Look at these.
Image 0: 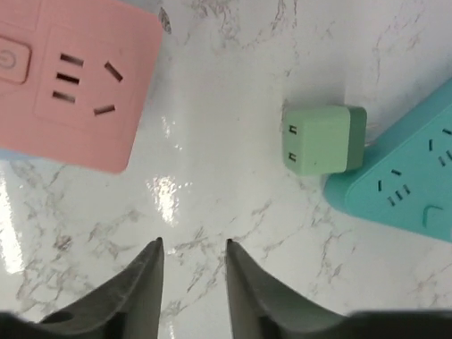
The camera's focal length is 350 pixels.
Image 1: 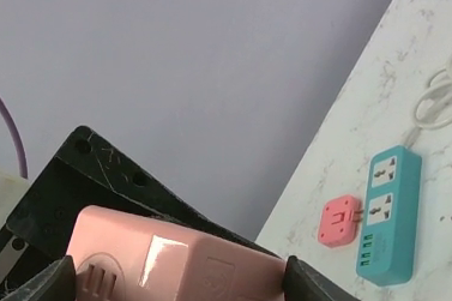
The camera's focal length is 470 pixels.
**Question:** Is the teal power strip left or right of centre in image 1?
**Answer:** Right

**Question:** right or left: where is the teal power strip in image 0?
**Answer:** Right

